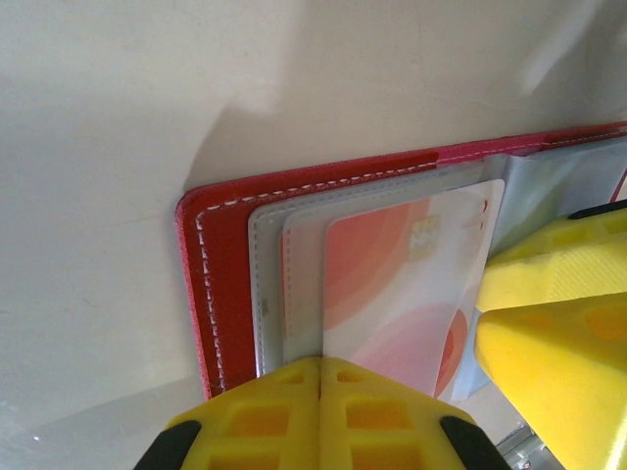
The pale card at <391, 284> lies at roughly 0.095 meters from the camera.
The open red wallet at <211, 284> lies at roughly 0.071 meters from the camera.
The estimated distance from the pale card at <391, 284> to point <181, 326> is 0.049 meters.
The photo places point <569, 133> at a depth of 0.116 meters.
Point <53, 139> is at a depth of 0.051 meters.
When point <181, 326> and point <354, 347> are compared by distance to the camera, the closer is point <181, 326>.
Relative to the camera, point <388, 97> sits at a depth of 0.076 meters.
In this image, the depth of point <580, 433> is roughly 0.078 meters.
